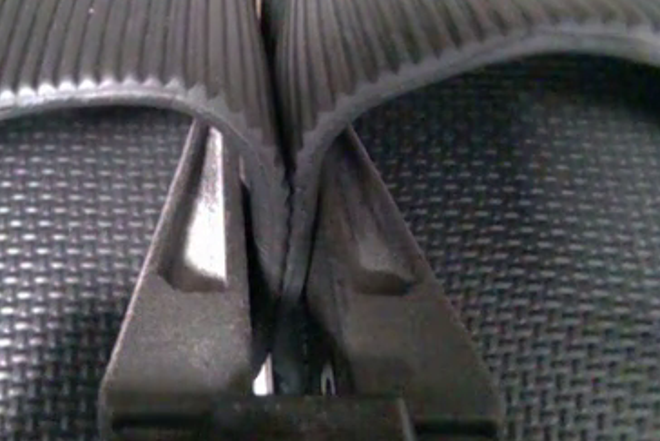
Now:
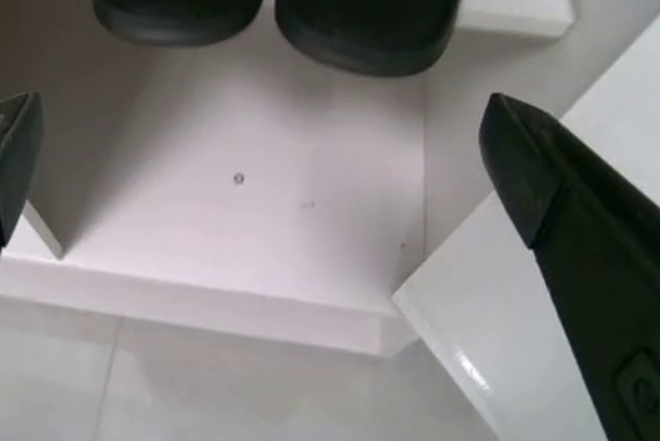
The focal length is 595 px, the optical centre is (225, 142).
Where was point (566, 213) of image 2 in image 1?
on the gripper
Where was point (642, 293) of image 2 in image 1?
on the gripper
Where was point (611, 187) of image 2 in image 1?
on the gripper
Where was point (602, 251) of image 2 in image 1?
on the gripper
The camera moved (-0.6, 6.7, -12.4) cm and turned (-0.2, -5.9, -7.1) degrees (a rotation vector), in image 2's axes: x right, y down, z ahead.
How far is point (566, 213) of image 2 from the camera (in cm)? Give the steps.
Same point in image 1: it moves with the camera, so can't triangulate
Depth ≈ 9.6 cm
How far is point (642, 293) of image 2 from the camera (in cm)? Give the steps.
Same point in image 1: it moves with the camera, so can't triangulate
Depth ≈ 7.8 cm
